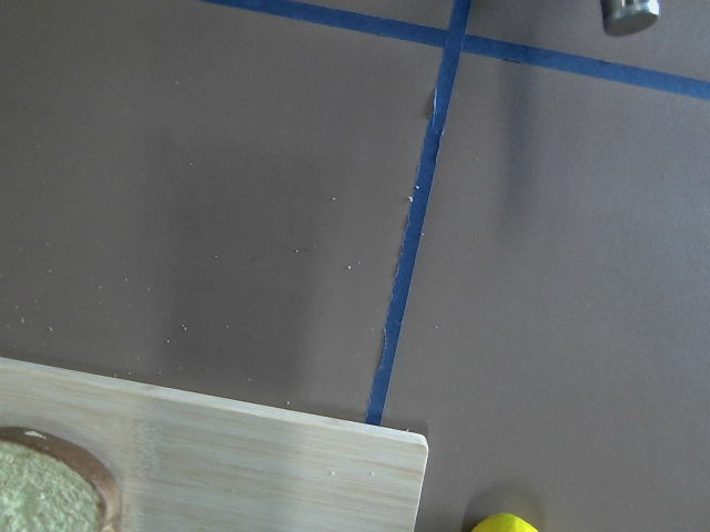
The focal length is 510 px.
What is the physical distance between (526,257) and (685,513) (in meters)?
0.20

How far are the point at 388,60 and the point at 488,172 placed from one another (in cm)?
9.0

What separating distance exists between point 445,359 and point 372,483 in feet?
0.29

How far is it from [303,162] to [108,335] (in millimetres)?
168

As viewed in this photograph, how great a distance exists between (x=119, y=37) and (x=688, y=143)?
34.8cm

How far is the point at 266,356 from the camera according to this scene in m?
0.33

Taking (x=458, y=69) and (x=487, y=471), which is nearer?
(x=458, y=69)

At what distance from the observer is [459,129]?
1.011 feet

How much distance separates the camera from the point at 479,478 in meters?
0.33

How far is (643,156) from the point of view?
306 millimetres

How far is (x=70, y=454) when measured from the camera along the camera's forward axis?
1.018 feet

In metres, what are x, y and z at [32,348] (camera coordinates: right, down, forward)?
(-0.210, 0.055, 0.332)

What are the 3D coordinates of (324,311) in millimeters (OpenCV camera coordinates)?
(-20, 30, 323)

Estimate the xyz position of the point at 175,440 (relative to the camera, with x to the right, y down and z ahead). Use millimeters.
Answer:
(-112, 110, 319)

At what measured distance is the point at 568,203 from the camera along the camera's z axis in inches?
12.22

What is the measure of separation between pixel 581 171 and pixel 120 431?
326mm

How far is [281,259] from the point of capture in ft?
1.05

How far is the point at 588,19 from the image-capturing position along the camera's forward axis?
0.982 ft

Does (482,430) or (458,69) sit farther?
(482,430)

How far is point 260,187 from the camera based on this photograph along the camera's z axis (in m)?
0.32
